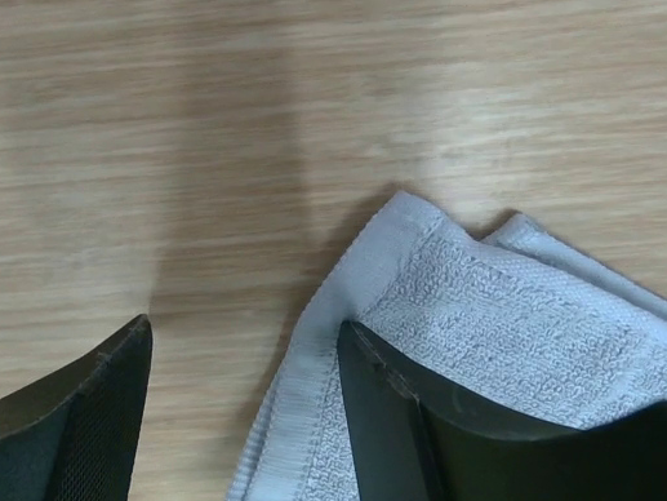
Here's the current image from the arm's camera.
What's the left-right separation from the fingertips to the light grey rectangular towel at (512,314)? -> right: 7.6 cm
